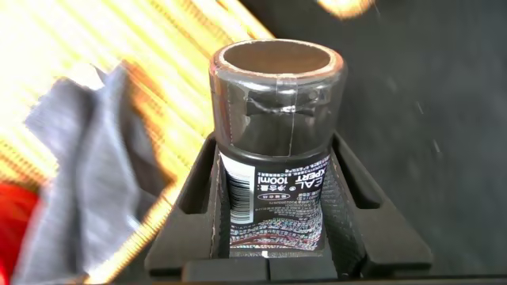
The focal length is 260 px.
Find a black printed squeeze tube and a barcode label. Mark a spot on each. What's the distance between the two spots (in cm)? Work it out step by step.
Black printed squeeze tube: at (277, 77), depth ≈ 7.2 cm
Barcode label: at (240, 171), depth ≈ 9.1 cm
Offset in the image plane ≈ 3.1 cm
Depth offset = 9.1 - 7.2 = 1.9 cm
Straight-line distance = √(offset in the image plane² + depth offset²) = √(3.1² + 1.9²) = 3.6 cm
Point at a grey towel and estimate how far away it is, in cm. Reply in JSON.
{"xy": [103, 191], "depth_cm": 20.4}
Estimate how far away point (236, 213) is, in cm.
10.2
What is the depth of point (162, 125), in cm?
24.8
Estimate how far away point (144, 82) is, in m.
0.247
